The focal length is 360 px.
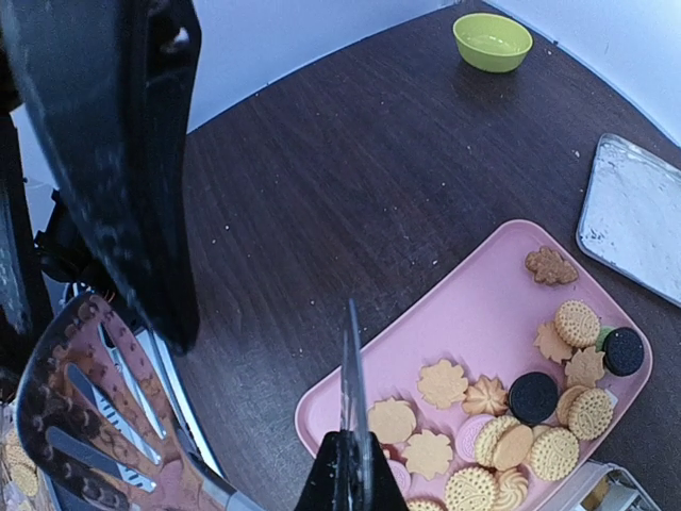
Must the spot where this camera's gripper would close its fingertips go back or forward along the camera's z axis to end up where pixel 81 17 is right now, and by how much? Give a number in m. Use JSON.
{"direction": "back", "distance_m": 0.063}

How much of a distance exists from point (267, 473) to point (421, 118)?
1.414 ft

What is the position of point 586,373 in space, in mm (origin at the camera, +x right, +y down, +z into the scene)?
(216, 108, 262)

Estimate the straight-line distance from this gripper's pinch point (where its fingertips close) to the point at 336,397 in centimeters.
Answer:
22.9

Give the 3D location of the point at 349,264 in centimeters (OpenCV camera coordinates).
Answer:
(0.4, 1.2, 36.1)

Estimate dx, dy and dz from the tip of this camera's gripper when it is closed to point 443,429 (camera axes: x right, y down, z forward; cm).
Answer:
(8.2, 9.8, 18.8)

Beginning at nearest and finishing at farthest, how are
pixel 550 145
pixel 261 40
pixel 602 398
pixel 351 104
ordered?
pixel 602 398 → pixel 550 145 → pixel 351 104 → pixel 261 40

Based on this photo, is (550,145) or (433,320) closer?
(433,320)

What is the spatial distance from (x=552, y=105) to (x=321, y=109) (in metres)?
0.32

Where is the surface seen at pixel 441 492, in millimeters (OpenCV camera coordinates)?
(81, 205, 255)

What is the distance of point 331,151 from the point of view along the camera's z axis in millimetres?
424

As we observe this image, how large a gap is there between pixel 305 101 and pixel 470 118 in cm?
22.3

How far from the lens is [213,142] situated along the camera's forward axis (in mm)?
468

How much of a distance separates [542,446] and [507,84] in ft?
1.45

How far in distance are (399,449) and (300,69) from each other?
51.5cm

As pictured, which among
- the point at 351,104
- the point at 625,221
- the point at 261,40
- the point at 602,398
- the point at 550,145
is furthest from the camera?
the point at 261,40

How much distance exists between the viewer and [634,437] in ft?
0.78

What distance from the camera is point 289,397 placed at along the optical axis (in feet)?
1.04

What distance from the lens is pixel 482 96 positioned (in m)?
0.43

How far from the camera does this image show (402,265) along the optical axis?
0.35m

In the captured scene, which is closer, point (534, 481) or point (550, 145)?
point (534, 481)

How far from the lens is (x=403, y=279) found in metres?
0.35

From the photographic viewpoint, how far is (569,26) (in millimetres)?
434

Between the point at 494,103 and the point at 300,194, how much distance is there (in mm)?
278

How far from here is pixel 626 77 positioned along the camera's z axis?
1.297ft

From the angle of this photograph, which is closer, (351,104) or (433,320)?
(433,320)

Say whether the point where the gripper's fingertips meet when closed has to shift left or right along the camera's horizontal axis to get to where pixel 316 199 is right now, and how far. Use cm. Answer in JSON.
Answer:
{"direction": "left", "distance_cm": 3.4}
